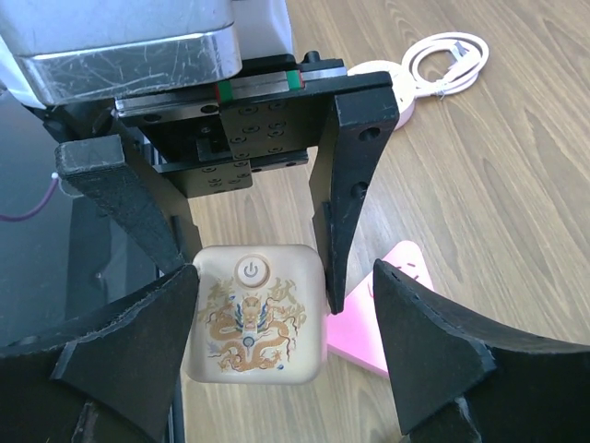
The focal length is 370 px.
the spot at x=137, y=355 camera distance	95 mm.
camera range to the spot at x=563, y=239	365 mm.
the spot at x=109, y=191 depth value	125 mm.
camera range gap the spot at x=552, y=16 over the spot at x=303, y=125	341 mm.
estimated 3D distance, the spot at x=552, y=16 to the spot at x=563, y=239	324 mm.
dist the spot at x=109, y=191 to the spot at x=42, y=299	444 mm.
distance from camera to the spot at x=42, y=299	465 mm.
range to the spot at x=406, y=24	532 mm.
